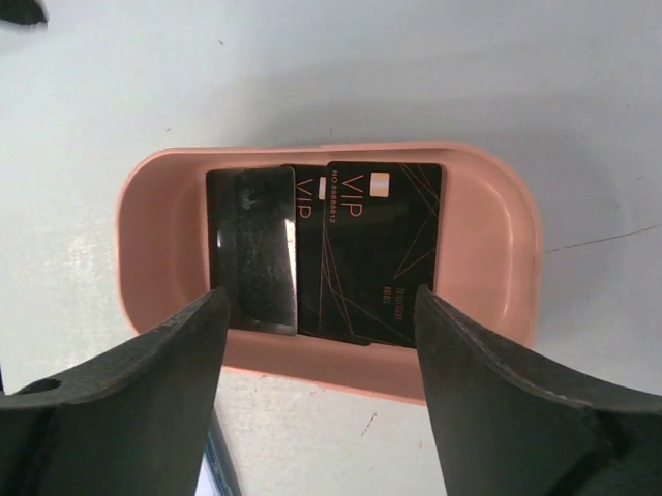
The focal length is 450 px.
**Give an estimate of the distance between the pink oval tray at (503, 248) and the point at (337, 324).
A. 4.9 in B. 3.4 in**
B

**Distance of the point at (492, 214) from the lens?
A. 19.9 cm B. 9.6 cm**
A

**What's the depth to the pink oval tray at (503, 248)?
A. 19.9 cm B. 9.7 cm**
A

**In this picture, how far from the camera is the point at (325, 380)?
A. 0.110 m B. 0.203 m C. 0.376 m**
B

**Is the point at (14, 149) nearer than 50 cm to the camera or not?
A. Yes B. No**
A

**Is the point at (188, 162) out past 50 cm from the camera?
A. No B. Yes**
A

